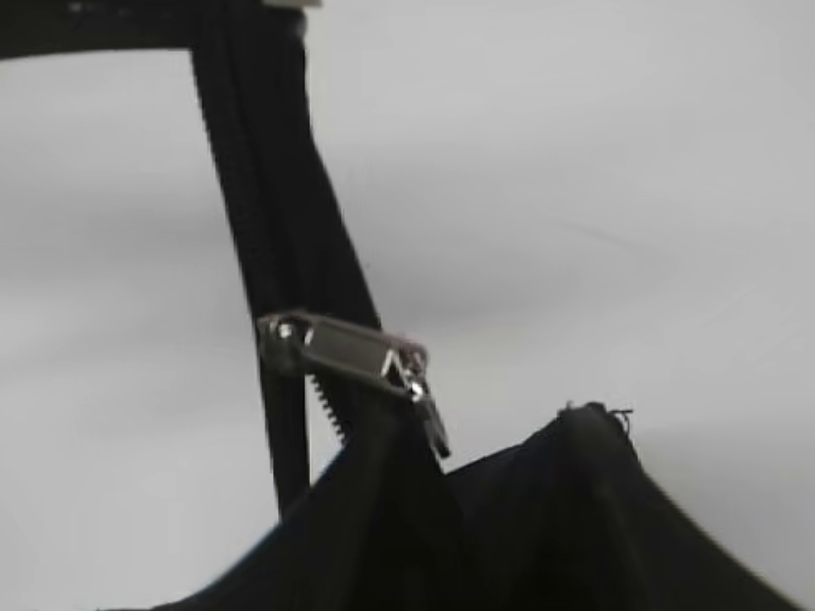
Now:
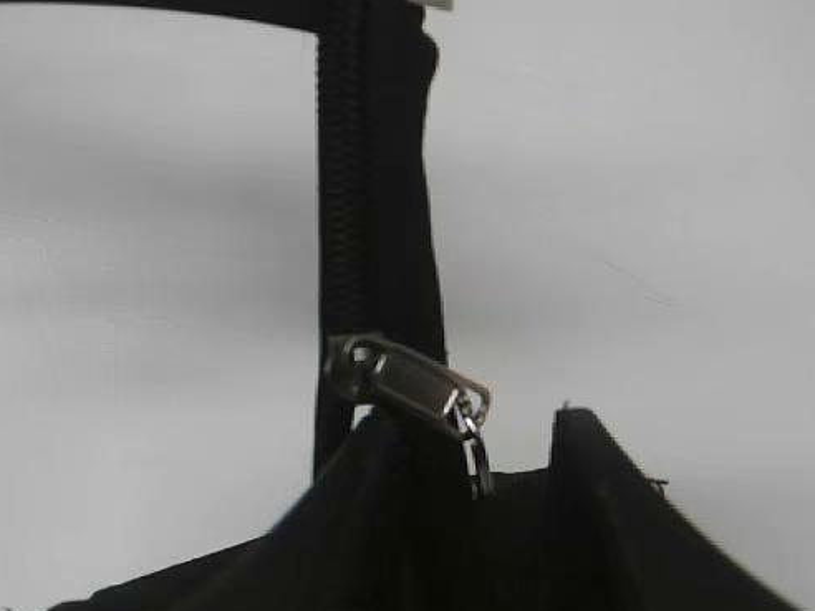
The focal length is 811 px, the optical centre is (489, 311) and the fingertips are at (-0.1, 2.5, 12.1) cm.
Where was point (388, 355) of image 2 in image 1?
[315, 327]
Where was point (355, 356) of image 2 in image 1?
[281, 333]
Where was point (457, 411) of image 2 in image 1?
[399, 372]
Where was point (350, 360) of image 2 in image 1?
[277, 336]
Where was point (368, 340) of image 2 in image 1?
[292, 316]
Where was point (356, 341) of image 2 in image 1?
[281, 319]
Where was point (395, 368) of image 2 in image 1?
[324, 338]
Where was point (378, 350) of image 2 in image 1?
[304, 324]
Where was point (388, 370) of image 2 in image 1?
[317, 340]
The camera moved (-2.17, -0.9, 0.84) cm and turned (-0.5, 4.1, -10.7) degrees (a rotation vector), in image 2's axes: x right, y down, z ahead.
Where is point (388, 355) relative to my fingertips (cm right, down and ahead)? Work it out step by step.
Match in image 1: (315, 327)
Lens distortion: small
Without the rotation = (315, 327) rotated by (0.5, -4.1, 10.7) degrees = (254, 282)
Disparity in x = 254 - 388 = -134 px
Pixels from centre = 254 - 489 = -235 px
Depth = (focal length * move right - pixels from centre * move ahead) / disparity = (811 * (-2.17) - (-235) * 0.84) / (-134) = (-1759.87 - (-197.4)) / (-134) = -1562.47 / (-134) = 11.7 cm
Right of the camera = (x - centre x) * depth / focal length = (388 - 489) * 11.7 / 811 = -1.5 cm
Down from the camera = (y - centre y) * depth / focal length = (355 - 311) * 11.7 / 811 = 0.6 cm
From the fingertips = (right, down, depth) - fingertips = (-1.5, 0.6, 11.7) - (-0.1, 2.5, 12.1) = (-1.4, -1.9, -0.4) cm
Between the fingers? no
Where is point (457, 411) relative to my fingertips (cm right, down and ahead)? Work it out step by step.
Match in image 1: (399, 372)
Lens distortion: small
Without the rotation = (399, 372) rotated by (0.5, -4.1, 10.7) degrees = (331, 342)
Disparity in x = 331 - 457 = -126 px
Pixels from centre = 331 - 489 = -158 px
Depth = (focal length * move right - pixels from centre * move ahead) / disparity = (811 * (-2.17) - (-158) * 0.84) / (-126) = (-1759.87 - (-132.72)) / (-126) = -1627.15 / (-126) = 12.9 cm
Right of the camera = (x - centre x) * depth / focal length = (457 - 489) * 12.9 / 811 = -0.5 cm
Down from the camera = (y - centre y) * depth / focal length = (411 - 311) * 12.9 / 811 = 1.6 cm
From the fingertips = (right, down, depth) - fingertips = (-0.5, 1.6, 12.9) - (-0.1, 2.5, 12.1) = (-0.4, -0.9, 0.8) cm
Between the fingers? maybe
